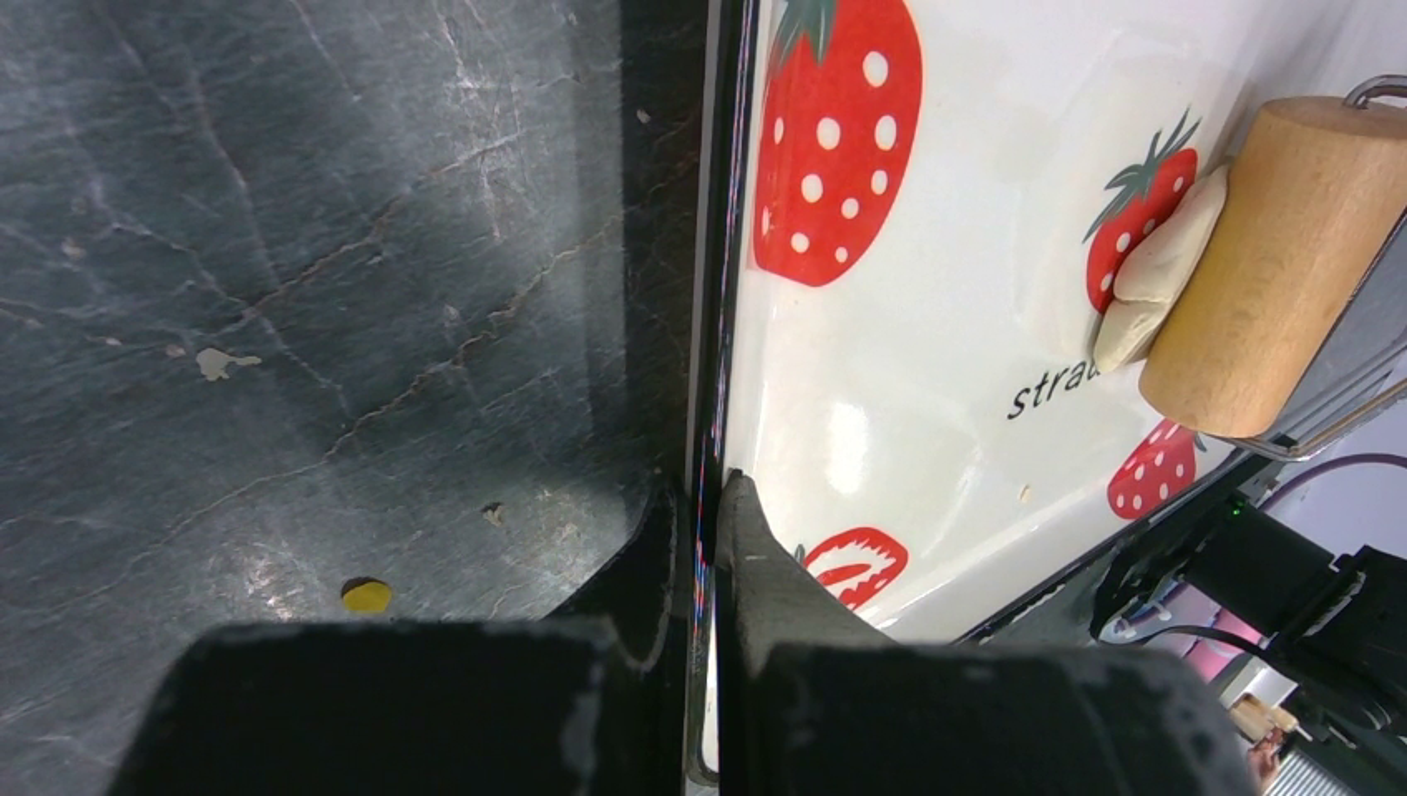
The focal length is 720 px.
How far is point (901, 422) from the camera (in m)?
0.187
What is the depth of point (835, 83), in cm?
11.6
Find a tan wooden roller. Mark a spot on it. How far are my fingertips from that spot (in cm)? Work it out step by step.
Where the fingertips would meet: pixel (705, 490), depth: about 14.9 cm
Tan wooden roller: pixel (1316, 189), depth: about 18.9 cm
Ahead = object depth - fingertip depth = 18.9 - 14.9 = 4.0 cm
Right of the fingertips: about 16.2 cm
Down from the fingertips: about -7.5 cm
Total distance = sqrt(ahead^2 + right^2 + down^2) = sqrt(4.0^2 + 16.2^2 + (-7.5)^2) = 18.3 cm
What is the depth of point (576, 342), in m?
0.119
